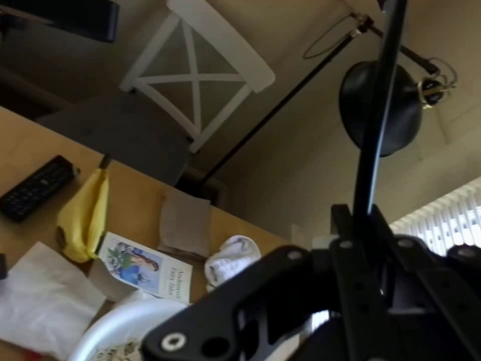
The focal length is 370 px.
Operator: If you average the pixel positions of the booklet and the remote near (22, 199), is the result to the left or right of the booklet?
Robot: left
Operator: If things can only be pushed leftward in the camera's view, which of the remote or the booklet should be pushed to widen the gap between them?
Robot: the remote
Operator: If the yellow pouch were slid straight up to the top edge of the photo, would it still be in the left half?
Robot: yes
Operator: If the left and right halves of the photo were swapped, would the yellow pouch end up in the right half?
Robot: yes
